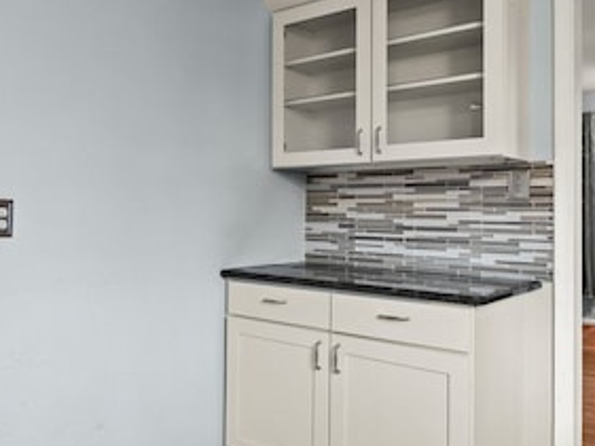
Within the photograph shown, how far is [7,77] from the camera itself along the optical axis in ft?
6.09

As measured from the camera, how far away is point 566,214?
2.51 m

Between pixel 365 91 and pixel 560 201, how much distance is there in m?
0.88

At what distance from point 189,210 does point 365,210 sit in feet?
3.10

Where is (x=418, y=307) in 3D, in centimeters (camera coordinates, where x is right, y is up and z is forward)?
(40, -29, 217)

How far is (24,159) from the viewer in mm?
1909

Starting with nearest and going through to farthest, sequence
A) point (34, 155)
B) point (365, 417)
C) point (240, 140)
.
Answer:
point (34, 155)
point (365, 417)
point (240, 140)

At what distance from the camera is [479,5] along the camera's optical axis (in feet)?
7.81

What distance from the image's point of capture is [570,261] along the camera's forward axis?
8.22 feet

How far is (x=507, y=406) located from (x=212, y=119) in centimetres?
160

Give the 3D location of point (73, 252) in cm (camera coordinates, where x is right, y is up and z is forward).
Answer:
(-80, -10, 206)

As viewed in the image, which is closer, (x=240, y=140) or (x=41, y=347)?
(x=41, y=347)

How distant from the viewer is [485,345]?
2122 millimetres

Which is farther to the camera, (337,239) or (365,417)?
(337,239)

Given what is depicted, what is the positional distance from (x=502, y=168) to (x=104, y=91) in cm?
166

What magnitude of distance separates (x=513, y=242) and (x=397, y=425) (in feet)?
3.03

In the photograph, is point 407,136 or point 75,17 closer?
point 75,17

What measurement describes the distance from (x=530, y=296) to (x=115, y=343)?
1.57 meters

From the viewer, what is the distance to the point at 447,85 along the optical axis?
2.53 m

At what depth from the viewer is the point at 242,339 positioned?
265 cm

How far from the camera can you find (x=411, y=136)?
8.81 feet

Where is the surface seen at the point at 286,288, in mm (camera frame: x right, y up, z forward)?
(-57, -263, 2504)

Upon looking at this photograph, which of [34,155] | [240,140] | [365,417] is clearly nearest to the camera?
[34,155]
